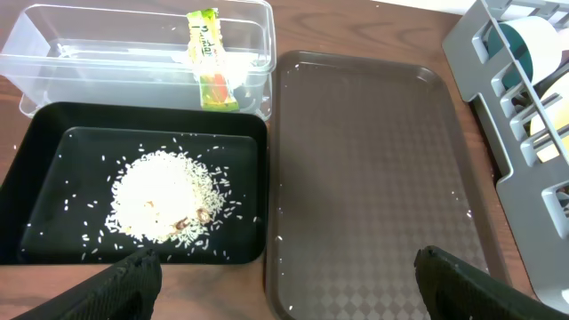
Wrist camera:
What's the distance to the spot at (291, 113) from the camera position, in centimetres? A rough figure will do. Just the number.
43
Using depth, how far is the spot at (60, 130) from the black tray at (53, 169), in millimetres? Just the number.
52
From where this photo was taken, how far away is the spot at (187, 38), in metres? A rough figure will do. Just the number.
0.43
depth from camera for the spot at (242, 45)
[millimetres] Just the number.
441
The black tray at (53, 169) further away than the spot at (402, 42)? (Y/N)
N
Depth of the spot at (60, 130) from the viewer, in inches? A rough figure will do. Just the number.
14
